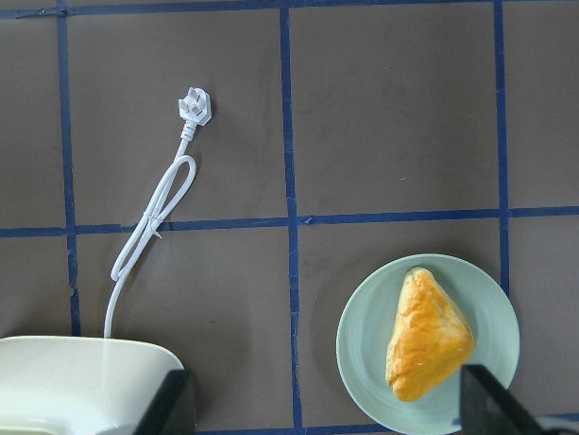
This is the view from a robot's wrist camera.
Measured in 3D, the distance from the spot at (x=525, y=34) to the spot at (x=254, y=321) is 43.9 centimeters.
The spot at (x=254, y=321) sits 49.4 centimeters from the camera.
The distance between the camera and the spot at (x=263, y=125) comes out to 48.5 centimeters.
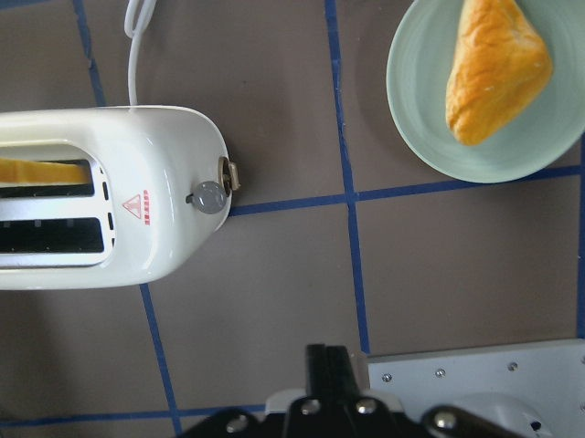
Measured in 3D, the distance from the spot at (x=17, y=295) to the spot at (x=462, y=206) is 52.0 centimeters.
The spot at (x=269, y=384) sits 51.3 centimeters from the camera.
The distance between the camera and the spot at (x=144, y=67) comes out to 42.9 centimeters.
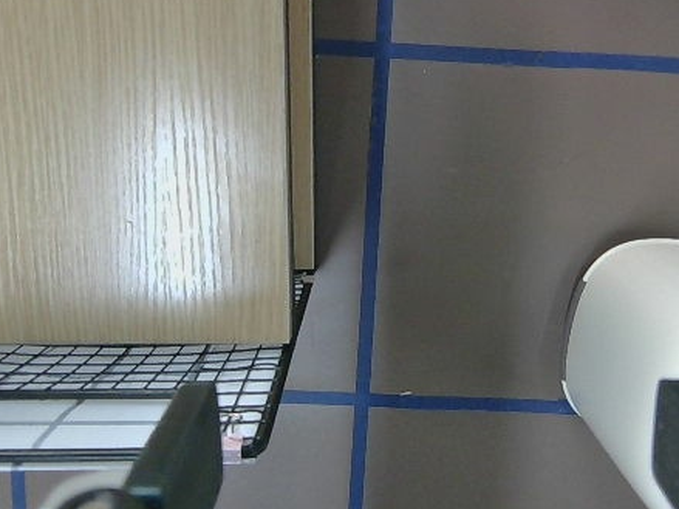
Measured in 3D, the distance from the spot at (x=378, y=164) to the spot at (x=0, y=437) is 26.4 centimeters.
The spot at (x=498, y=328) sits 48.5 centimeters from the camera.
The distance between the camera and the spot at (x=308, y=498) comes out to 50.9 centimeters.
